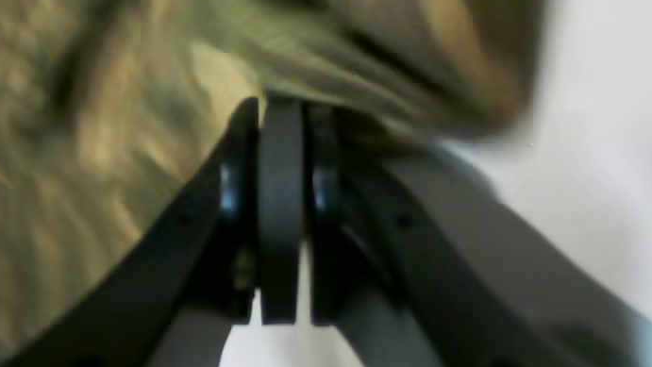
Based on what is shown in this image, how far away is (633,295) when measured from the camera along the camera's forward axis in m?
0.087

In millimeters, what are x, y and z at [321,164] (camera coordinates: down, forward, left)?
(-3, 94, 1)

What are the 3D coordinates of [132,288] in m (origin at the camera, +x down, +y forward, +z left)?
(0.014, 0.068, 0.026)

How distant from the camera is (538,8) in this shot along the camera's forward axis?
9.6cm

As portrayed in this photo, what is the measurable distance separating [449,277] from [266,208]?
3.5 centimetres

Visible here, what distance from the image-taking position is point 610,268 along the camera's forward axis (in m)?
0.089

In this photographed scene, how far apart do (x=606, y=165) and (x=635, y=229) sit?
11 mm

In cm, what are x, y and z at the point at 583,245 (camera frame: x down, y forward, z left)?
(1.1, 9.0, -4.3)

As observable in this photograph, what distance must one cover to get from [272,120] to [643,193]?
6.5 centimetres

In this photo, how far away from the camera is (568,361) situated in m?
0.059

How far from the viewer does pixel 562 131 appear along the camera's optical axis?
3.72 inches

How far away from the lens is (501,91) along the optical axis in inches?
3.77

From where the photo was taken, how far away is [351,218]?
0.089 meters

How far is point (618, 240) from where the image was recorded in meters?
0.089

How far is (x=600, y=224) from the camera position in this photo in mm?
90
